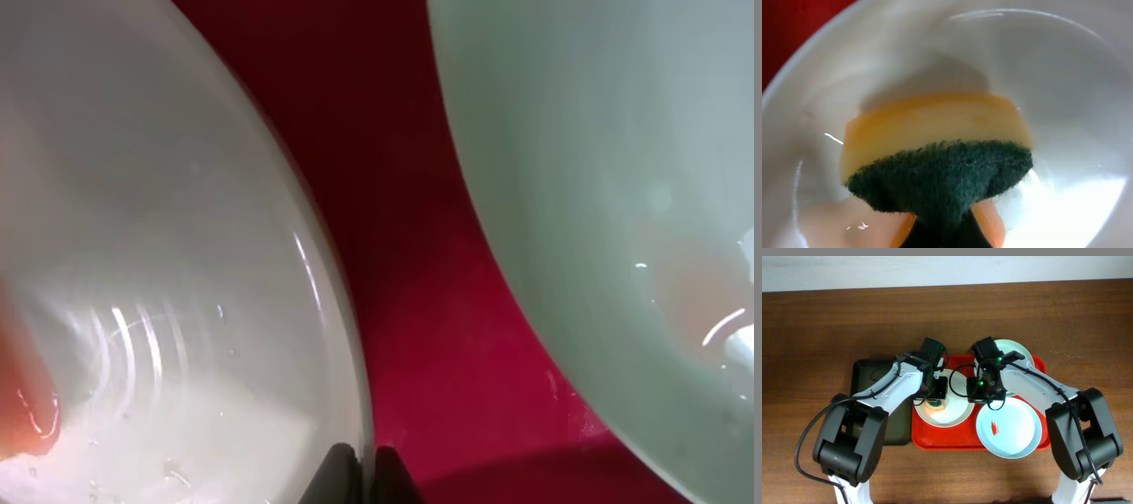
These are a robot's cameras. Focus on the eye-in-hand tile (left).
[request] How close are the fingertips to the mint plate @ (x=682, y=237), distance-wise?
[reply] approximately 6.6 cm
